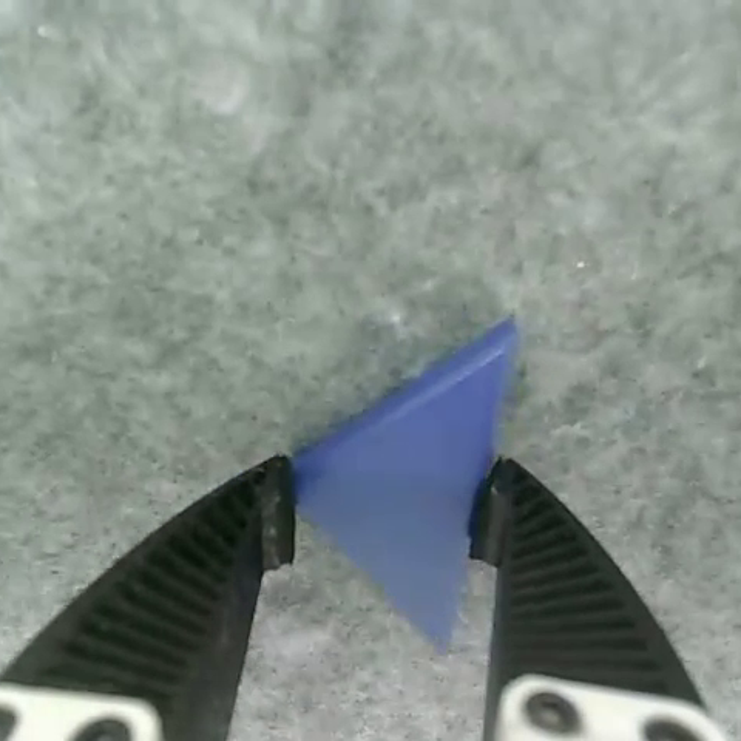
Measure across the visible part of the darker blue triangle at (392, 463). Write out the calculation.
True size ≈ 3.1 cm
Edges: (311, 444), (479, 485)
Size in the image = sqrt((479 - 311)^2 + (485 - 444)^2) = 173 px
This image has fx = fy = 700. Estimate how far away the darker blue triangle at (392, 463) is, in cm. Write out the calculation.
Depth = focal length * true size / size in the image = 700 * 3.1 / 173 = 12.5 cm
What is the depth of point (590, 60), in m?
0.100
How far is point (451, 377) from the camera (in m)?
0.118
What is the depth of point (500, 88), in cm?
10.2
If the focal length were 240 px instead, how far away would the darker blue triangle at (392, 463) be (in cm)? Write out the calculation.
Depth = focal length * true size / size in the image = 240 * 3.1 / 173 = 4.3 cm
